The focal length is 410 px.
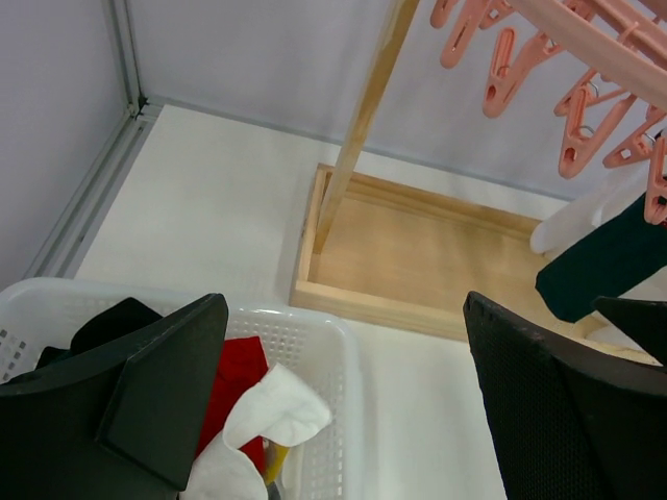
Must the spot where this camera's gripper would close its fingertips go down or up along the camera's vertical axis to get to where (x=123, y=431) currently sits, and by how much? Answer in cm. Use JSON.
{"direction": "down", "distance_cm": 1.9}

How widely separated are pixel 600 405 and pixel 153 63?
796 millimetres

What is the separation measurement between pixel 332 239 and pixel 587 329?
438 millimetres

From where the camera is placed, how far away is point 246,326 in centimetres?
43.9

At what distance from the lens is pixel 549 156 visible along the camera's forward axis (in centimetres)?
79.5

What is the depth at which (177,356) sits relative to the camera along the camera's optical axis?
10.9cm

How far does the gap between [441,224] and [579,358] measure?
640 mm

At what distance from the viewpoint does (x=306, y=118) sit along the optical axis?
29.95 inches

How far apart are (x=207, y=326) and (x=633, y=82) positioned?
26.0 centimetres

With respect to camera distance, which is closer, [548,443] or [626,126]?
[548,443]

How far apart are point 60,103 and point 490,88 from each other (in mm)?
545

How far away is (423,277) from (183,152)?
17.17 inches

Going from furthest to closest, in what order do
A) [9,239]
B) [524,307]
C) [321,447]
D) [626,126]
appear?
[626,126], [524,307], [9,239], [321,447]

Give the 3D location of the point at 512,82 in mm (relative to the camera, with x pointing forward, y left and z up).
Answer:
(404, -173, 168)

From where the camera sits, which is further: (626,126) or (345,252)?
(626,126)

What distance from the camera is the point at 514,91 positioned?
41.1cm

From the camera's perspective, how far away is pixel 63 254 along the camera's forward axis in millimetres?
540

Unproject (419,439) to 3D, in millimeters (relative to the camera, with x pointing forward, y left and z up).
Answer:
(495, -98, -230)

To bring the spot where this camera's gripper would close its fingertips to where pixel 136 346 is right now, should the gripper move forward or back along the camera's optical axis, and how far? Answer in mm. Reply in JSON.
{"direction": "back", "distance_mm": 53}

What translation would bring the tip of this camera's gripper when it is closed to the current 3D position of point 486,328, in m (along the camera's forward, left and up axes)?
(-0.024, -0.045, -0.005)

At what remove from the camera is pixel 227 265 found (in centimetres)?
56.7

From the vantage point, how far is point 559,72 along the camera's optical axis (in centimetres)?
65.8

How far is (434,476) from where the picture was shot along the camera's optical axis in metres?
0.47

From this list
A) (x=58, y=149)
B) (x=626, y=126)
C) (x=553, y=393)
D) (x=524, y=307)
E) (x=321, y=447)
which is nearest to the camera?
(x=553, y=393)

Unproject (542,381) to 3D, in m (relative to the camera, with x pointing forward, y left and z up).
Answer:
(0.088, -0.044, -0.029)

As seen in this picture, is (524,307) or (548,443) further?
(524,307)

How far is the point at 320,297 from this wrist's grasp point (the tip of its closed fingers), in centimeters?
37.7
